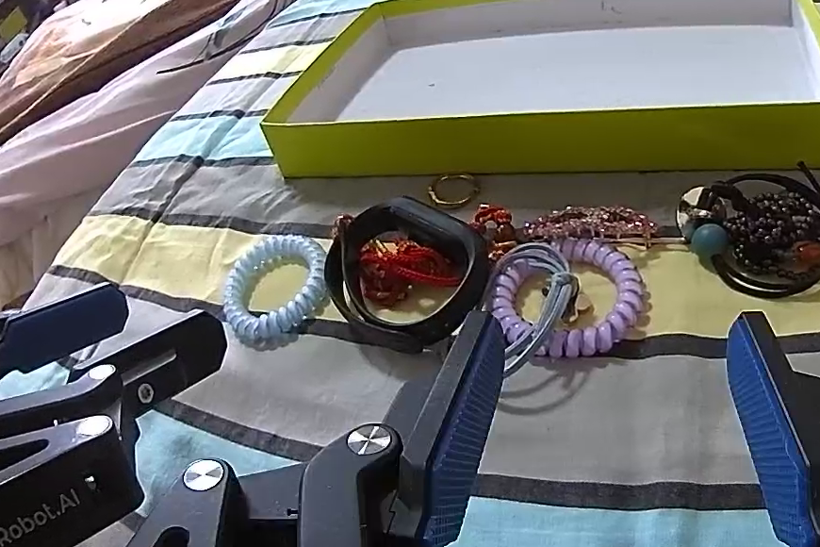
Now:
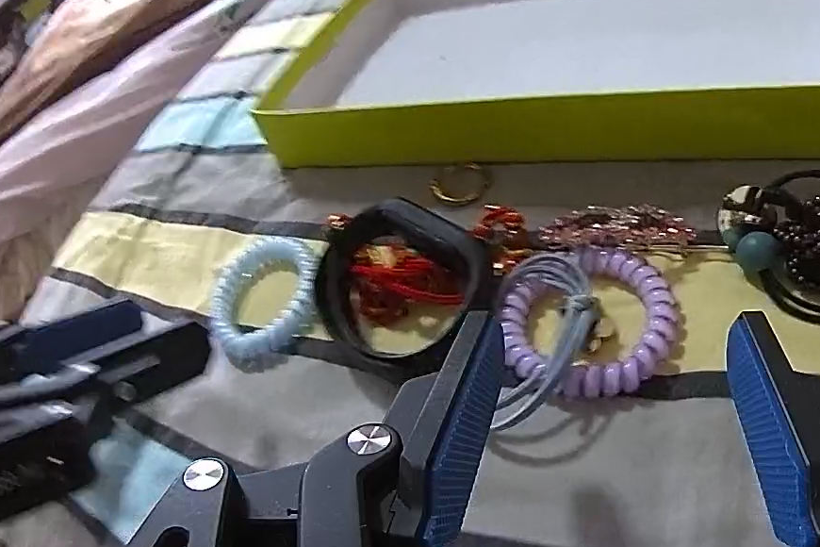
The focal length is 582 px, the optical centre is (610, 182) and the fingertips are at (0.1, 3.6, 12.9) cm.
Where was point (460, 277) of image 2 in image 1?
[458, 264]
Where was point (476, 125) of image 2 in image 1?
[466, 139]
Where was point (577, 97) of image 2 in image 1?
[555, 114]
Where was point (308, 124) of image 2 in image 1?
[313, 135]
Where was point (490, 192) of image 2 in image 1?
[479, 197]
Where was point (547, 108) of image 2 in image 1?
[529, 124]
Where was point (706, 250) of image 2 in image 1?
[666, 241]
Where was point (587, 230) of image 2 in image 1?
[566, 224]
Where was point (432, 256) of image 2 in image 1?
[432, 245]
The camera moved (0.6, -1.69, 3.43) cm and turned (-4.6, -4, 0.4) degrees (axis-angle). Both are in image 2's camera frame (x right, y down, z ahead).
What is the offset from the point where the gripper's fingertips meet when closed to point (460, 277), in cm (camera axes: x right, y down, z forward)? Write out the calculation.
In image 1: (458, 264)
Lens distortion: small
Without the rotation = (458, 264) rotated by (4.6, 4, -0.4) degrees = (502, 217)
Disparity in y = 217 - 277 = -60 px
Pixels from centre = 217 - 182 = 35 px
Depth = (focal length × move down - pixels from centre × move ahead) / disparity = (582 × (-1.69) - 35 × 3.43) / (-60) = (-983.58 - 120.05) / (-60) = -1103.63 / (-60) = 18.4 cm
Right of the camera ≈ -4.9 cm
Down from the camera ≈ 3.1 cm
Offset = (right, down, depth) - fingertips = (-4.9, 3.1, 18.4) - (0.1, 3.6, 12.9) = (-5.0, -0.5, 5.5) cm
Between the fingers? no
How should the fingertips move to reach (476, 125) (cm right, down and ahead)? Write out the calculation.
In image 1: (466, 139)
Lens distortion: small
Without the rotation = (466, 139) rotated by (4.6, 4, -0.4) degrees = (507, 93)
Disparity in y = 93 - 125 = -32 px
Pixels from centre = 93 - 182 = -89 px
Depth = (focal length × move down - pixels from centre × move ahead) / disparity = (582 × (-1.69) - (-89) × 3.43) / (-32) = (-983.58 - (-305.27)) / (-32) = -678.31 / (-32) = 21.2 cm
Right of the camera = (x - centre x) × depth / focal length = (476 - 610) × 21.2 / 582 = -4.9 cm
Down from the camera = (y - centre y) × depth / focal length = (125 - 182) × 21.2 / 582 = -2.1 cm
Offset = (right, down, depth) - fingertips = (-4.9, -2.1, 21.2) - (0.1, 3.6, 12.9) = (-5.0, -5.7, 8.3) cm
Between the fingers? no
